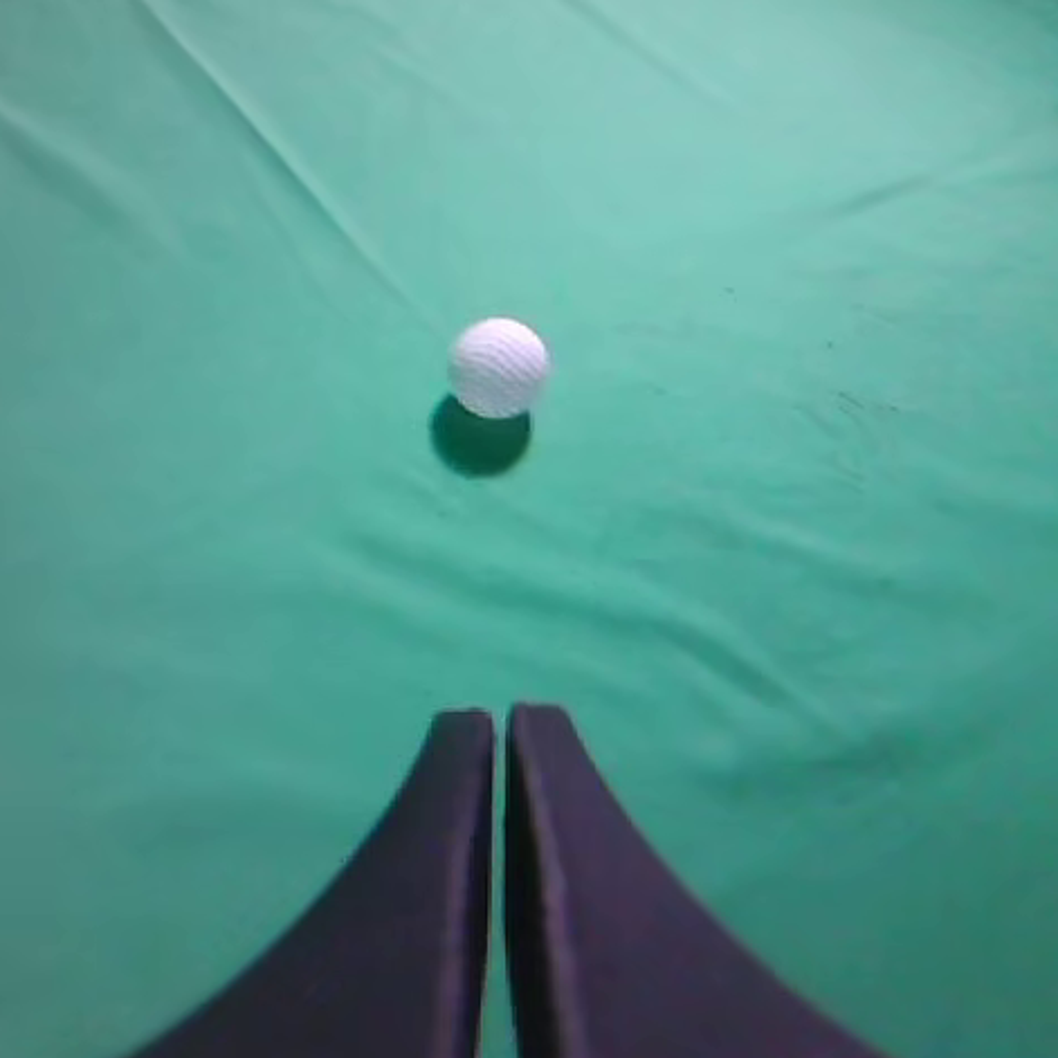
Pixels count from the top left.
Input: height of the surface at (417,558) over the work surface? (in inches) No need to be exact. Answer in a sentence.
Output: It's 0 in up.
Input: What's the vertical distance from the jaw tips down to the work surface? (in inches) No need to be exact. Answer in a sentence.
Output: I'd estimate 9 in.
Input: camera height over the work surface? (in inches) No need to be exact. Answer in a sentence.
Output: It's 13 in up.
